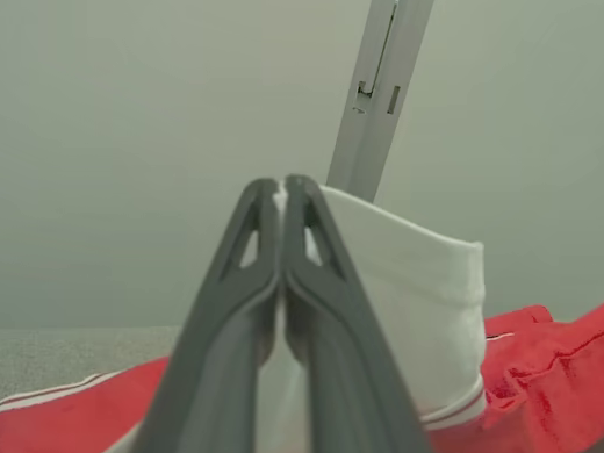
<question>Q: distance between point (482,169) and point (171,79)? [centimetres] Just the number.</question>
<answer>43.7</answer>
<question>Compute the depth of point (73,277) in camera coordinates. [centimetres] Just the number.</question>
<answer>64.4</answer>
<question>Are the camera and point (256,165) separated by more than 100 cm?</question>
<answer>No.</answer>
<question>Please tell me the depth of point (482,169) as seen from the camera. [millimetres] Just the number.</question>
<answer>780</answer>
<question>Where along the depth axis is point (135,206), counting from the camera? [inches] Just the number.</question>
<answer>24.8</answer>
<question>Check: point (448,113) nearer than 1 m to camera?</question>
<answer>Yes.</answer>
